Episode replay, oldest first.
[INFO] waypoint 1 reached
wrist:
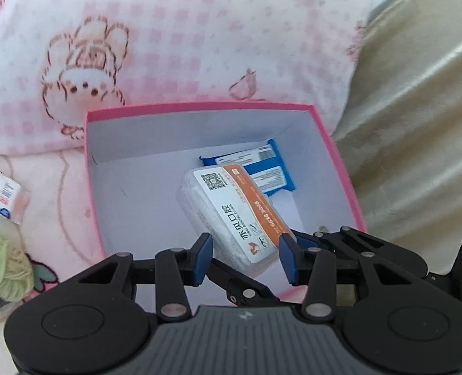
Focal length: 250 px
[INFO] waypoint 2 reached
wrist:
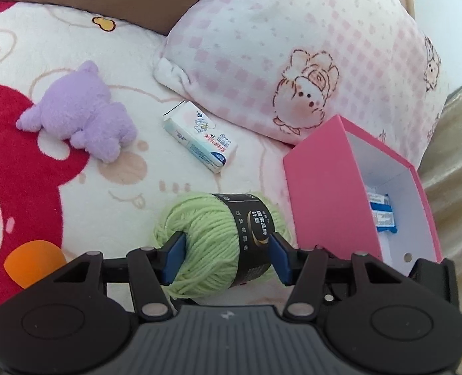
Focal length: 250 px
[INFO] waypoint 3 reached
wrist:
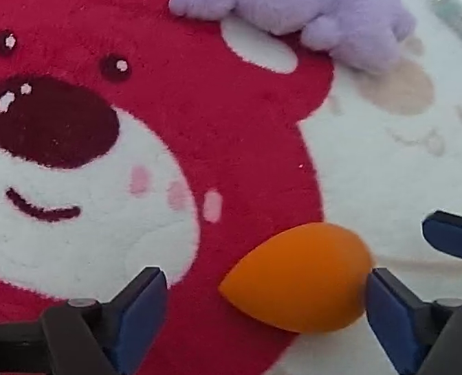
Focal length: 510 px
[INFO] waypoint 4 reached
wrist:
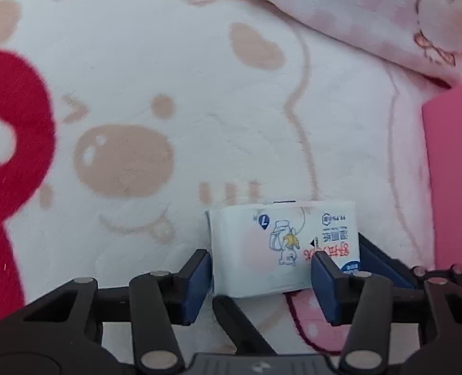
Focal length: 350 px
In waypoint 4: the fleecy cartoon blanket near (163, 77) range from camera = 17.0 centimetres.
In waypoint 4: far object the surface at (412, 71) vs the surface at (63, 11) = The surface at (412, 71).
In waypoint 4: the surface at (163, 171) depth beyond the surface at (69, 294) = 7.5 centimetres.
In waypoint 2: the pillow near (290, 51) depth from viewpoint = 29.2 centimetres.
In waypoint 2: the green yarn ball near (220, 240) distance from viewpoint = 13.9 centimetres.
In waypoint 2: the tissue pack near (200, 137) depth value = 25.8 centimetres.
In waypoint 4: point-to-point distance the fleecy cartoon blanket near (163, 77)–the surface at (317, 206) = 10.0 centimetres.
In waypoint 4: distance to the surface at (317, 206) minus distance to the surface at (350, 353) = 9.9 centimetres.
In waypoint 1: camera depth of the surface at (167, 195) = 30.2 centimetres.
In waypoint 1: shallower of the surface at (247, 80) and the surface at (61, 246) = The surface at (61, 246).
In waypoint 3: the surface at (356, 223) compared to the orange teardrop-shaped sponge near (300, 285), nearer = The orange teardrop-shaped sponge near (300, 285).
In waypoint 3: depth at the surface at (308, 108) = 22.7 centimetres.
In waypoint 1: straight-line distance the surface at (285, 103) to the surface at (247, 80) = 6.2 centimetres.
